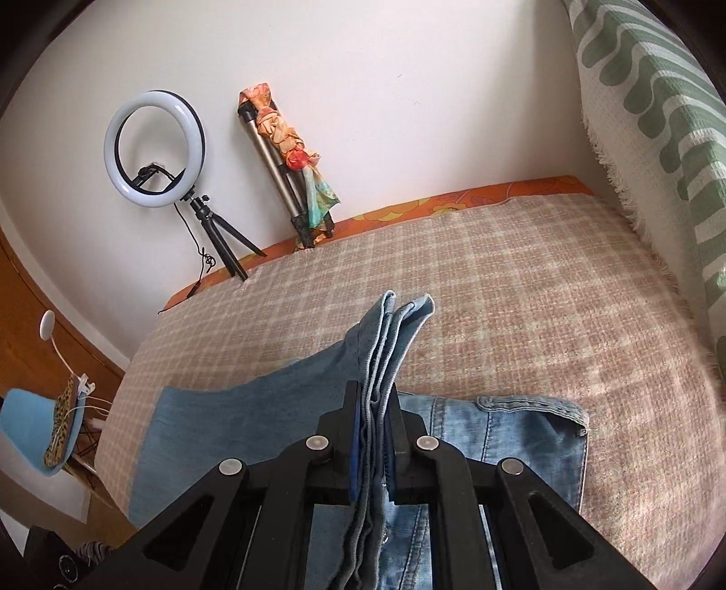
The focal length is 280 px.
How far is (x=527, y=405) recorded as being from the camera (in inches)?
6.56

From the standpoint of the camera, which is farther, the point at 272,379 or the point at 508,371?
the point at 272,379

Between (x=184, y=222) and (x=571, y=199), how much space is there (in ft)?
2.73

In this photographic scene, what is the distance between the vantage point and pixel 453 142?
40.0 centimetres

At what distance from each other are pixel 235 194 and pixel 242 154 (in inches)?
3.84

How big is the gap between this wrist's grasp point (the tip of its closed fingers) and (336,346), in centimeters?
16.1

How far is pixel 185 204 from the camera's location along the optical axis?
54.0 centimetres

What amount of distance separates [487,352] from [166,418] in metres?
0.47

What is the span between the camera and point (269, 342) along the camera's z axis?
0.38 m

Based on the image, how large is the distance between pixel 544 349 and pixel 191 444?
0.43 meters

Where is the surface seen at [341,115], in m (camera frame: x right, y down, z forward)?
(-0.043, -0.339, 0.387)

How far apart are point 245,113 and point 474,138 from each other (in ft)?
1.27

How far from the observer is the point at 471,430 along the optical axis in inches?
6.97

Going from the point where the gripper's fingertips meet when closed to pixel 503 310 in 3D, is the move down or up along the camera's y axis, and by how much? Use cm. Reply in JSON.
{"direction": "up", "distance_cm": 4.1}

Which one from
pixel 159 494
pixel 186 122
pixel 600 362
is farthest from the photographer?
pixel 186 122

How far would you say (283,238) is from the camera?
1.978 feet

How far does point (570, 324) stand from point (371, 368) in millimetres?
227

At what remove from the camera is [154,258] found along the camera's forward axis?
2.239 feet

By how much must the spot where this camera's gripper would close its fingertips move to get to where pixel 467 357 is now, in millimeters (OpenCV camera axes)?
(94, 4, 122)

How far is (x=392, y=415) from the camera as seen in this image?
94 mm

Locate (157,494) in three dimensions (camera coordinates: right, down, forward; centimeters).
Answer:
(-29.4, 25.4, 24.8)

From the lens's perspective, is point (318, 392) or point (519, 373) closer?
point (519, 373)

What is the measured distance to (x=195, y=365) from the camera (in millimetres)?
422

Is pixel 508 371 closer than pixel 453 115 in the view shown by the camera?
Yes

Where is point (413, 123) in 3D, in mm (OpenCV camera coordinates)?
(78, -321, 387)

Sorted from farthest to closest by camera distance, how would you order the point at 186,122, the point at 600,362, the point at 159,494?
the point at 186,122
the point at 159,494
the point at 600,362

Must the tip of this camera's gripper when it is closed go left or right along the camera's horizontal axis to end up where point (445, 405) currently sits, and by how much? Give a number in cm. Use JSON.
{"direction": "right", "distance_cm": 5.7}
